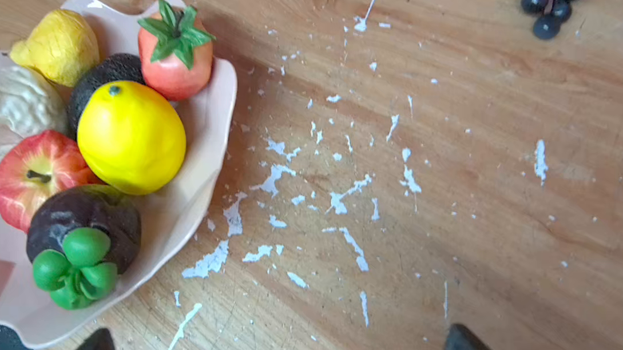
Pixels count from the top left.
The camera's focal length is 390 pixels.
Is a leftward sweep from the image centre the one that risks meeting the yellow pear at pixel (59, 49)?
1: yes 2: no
1

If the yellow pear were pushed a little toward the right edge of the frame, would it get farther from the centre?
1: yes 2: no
2

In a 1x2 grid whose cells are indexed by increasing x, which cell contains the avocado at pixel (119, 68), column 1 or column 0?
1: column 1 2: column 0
2

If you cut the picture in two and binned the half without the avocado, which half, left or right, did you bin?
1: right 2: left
1

